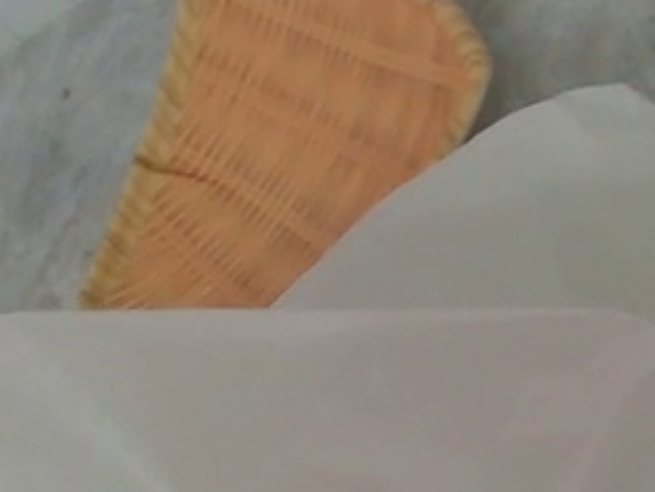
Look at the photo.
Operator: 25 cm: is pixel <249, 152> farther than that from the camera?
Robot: yes
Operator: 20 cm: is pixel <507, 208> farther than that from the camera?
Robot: yes
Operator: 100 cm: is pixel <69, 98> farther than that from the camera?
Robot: no
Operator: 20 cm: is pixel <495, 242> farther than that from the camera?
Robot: yes
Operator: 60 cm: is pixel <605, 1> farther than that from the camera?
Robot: no
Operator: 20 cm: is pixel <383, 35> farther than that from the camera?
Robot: yes
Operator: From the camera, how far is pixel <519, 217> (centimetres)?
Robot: 24.5
